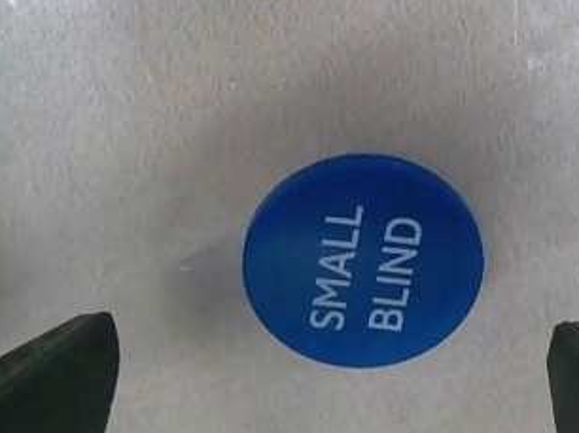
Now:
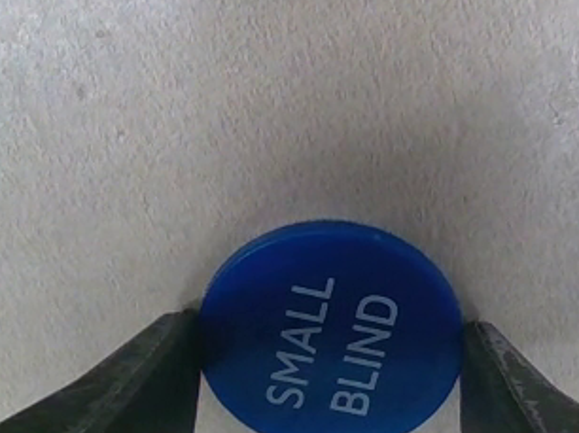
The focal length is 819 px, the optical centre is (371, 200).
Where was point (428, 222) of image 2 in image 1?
[507, 149]
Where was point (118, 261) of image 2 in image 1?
[226, 200]
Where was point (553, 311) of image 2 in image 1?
out of view
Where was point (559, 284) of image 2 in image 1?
out of view
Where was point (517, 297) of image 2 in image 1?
out of view
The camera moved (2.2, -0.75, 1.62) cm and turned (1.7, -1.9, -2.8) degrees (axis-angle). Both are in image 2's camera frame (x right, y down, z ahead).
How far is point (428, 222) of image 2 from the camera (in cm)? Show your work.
In image 1: (507, 149)
Lens distortion: small
With the camera's turn undone = (507, 149) rotated by (-1.7, 1.9, 2.8) degrees = (537, 181)
Disparity in x = 537 − 428 = 109 px
Pixels from centre = 537 − 371 = 166 px
Depth = (focal length × move right − pixels from centre × move ahead) / disparity = (819 × 2.2 − 166 × 1.62) / 109 = (1801.8 − 268.92) / 109 = 1532.88 / 109 = 14.1 cm
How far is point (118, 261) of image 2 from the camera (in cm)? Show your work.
In image 1: (226, 200)
Lens distortion: small
With the camera's turn undone = (226, 200) rotated by (-1.7, 1.9, 2.8) degrees = (253, 218)
Disparity in x = 253 − 118 = 135 px
Pixels from centre = 253 − 371 = -118 px
Depth = (focal length × move right − pixels from centre × move ahead) / disparity = (819 × 2.2 − (-118) × 1.62) / 135 = (1801.8 − (-191.16)) / 135 = 1992.96 / 135 = 14.8 cm
